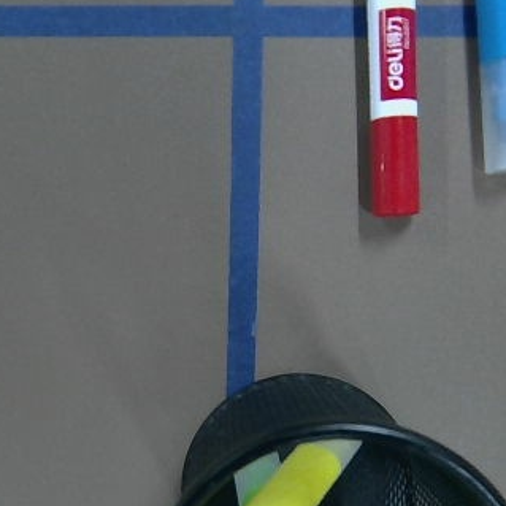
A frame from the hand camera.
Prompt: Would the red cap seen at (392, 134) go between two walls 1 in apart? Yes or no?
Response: yes

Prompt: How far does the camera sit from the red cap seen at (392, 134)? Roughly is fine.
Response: 24 cm

